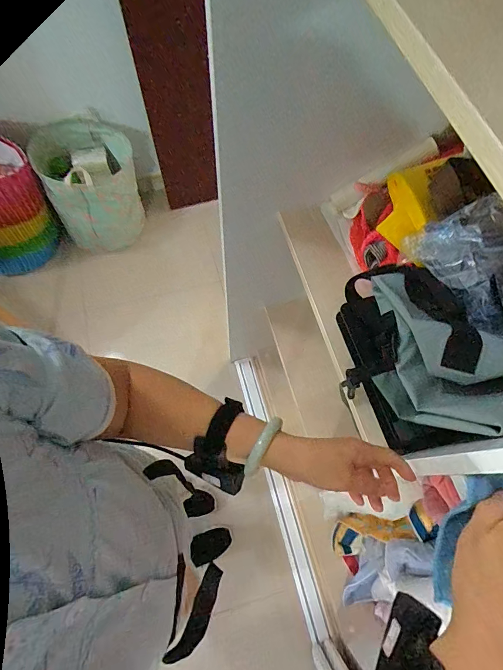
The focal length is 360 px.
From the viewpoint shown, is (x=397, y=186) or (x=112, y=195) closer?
(x=397, y=186)

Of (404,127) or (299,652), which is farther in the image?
(299,652)

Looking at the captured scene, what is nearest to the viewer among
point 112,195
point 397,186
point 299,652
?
point 397,186

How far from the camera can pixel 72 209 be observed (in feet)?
4.437

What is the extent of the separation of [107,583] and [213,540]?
3.302 ft

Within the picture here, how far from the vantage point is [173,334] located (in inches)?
66.12

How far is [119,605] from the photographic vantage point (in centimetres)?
27.2

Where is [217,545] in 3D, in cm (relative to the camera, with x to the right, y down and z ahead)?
(-11.0, 67.8, 115.4)

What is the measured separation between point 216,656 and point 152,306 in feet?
4.385

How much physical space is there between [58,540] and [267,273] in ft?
3.352

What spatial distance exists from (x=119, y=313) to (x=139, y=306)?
0.097 metres

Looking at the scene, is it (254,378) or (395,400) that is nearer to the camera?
(395,400)

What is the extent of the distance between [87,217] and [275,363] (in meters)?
0.922

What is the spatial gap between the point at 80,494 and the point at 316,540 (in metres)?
1.130

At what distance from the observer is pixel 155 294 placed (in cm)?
170.5

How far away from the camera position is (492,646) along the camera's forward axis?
0.762 ft

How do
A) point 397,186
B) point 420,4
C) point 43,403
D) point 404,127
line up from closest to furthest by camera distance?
point 43,403
point 420,4
point 397,186
point 404,127

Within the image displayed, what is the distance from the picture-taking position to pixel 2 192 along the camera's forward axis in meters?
1.211

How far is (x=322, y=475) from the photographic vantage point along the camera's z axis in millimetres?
355

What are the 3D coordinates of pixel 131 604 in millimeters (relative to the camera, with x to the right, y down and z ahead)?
(-97, 216, 288)

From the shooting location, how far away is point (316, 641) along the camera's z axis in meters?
1.097

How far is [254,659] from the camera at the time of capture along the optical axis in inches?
43.52

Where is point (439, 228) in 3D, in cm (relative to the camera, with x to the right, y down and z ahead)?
(25.0, -14.1, 47.6)
